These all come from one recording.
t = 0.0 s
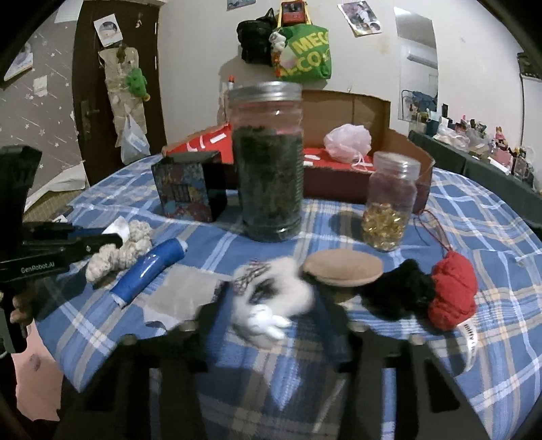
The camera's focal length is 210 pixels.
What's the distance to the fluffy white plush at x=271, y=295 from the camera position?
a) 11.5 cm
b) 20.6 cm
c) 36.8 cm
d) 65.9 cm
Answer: a) 11.5 cm
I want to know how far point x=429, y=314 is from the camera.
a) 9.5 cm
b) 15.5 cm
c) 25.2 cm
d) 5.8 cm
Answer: a) 9.5 cm
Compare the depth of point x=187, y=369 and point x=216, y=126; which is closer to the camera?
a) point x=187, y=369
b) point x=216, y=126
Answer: a) point x=187, y=369
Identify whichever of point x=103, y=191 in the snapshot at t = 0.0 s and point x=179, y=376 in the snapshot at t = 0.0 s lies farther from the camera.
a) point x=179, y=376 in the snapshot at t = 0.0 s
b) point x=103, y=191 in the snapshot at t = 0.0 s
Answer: b) point x=103, y=191 in the snapshot at t = 0.0 s
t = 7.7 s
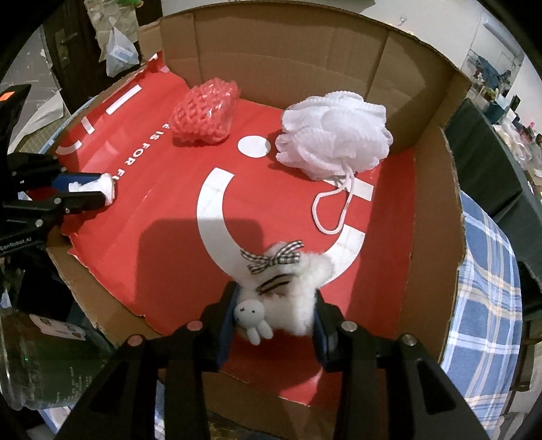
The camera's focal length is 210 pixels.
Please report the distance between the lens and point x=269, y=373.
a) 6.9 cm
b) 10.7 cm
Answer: b) 10.7 cm
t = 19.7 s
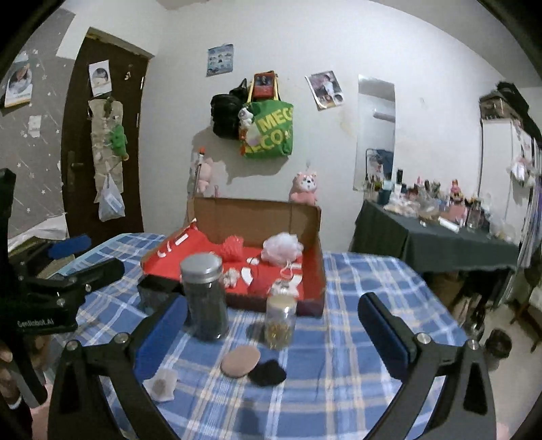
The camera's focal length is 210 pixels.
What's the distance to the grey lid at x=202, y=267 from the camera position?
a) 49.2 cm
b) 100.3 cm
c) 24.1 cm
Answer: c) 24.1 cm
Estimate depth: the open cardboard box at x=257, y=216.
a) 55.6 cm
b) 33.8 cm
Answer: a) 55.6 cm
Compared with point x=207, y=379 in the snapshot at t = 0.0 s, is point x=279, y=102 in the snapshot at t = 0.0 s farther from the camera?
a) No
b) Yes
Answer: b) Yes
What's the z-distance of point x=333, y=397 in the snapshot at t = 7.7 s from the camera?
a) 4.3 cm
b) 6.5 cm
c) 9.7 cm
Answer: c) 9.7 cm
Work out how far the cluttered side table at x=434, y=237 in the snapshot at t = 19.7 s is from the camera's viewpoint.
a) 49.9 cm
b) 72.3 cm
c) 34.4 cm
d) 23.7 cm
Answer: b) 72.3 cm
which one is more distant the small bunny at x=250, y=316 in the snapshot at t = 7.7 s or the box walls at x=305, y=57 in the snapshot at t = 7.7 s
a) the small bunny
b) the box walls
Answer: b) the box walls
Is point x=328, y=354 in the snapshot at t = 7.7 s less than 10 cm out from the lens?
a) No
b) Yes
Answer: b) Yes
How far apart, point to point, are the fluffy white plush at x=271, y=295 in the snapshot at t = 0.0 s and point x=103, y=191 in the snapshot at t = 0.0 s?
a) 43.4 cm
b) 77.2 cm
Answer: a) 43.4 cm
